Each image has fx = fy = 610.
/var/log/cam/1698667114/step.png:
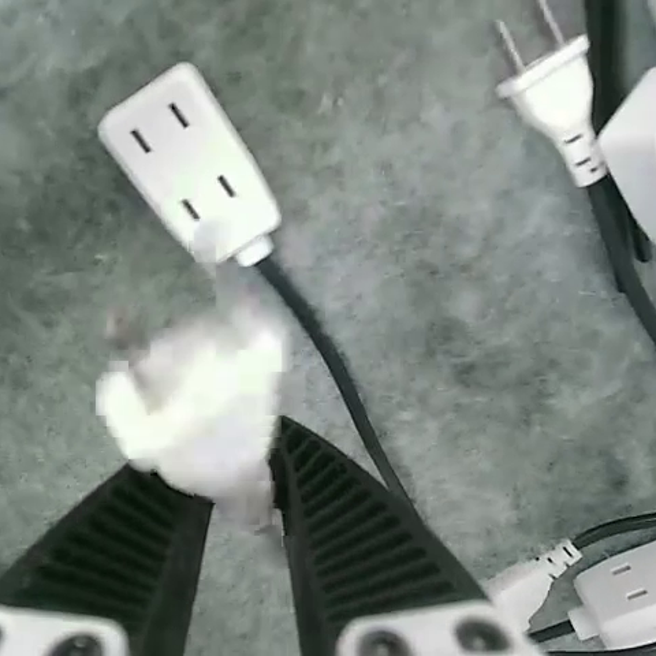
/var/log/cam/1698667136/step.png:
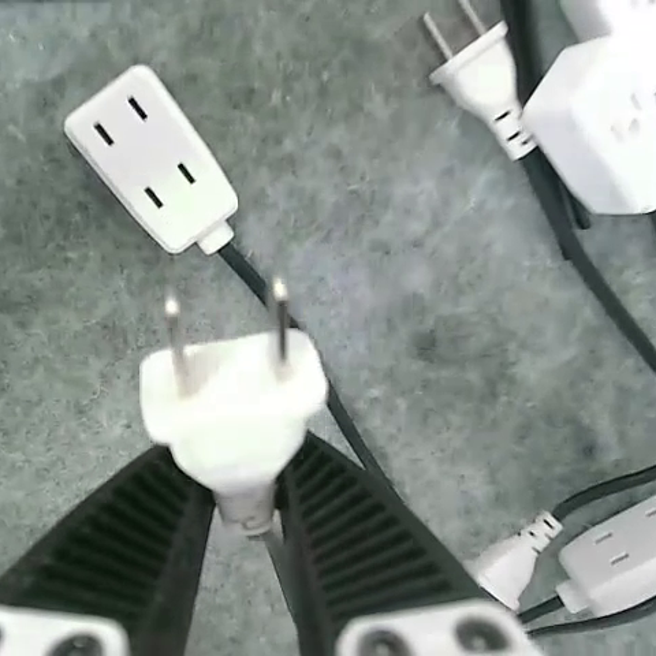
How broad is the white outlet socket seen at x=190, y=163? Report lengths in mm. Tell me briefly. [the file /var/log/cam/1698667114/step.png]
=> Just about 30 mm.
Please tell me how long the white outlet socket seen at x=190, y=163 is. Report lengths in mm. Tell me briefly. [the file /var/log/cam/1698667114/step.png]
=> It's about 56 mm long.
